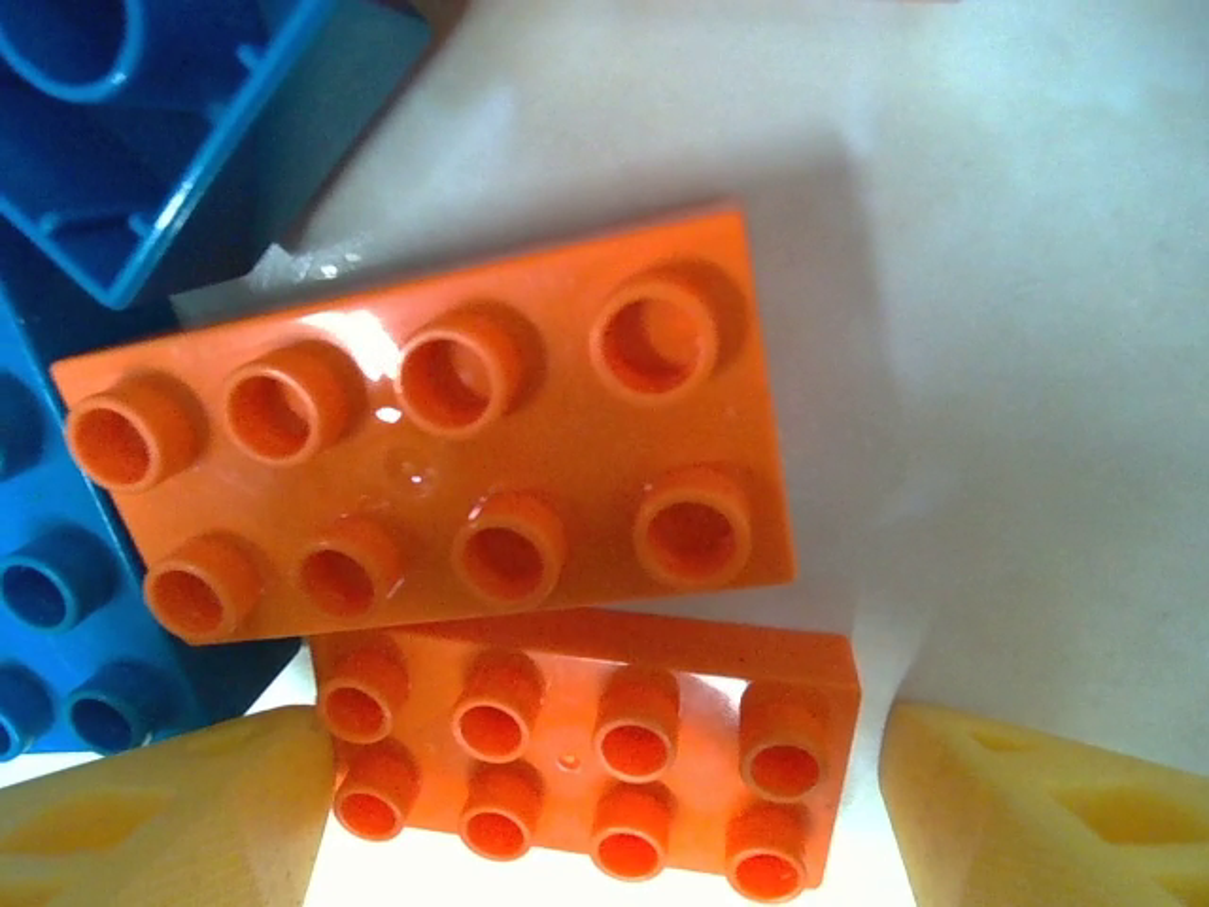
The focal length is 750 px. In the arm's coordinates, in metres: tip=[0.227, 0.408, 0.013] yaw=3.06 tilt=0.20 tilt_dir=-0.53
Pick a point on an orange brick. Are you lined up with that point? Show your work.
Orange brick: pixel (588, 758)
Spot straight below the gripper: (609, 742)
Offset right in the image ≈ -0.002 m
Offset up in the image ≈ 0.004 m
Image right, in the arm's axes = (cos(yaw), sin(yaw)) = (cos(3.06), sin(3.06)) = (-0.997, 0.082)
Image up, in the arm's axes = (-sin(yaw), cos(yaw)) = (-0.082, -0.997)
Move = offset right × image right + offset up × image up = -0.002 × (-0.997, 0.082) + 0.004 × (-0.082, -0.997) = (0.002, -0.004) m
Target = tip + move = (0.227, 0.408) + (0.002, -0.004) = (0.229, 0.404) m
Length of the move = √(0.002² + (-0.004)²) = 0.004 m
Lined up (within 0.02 m)? 0.004 < 0.02, so yes
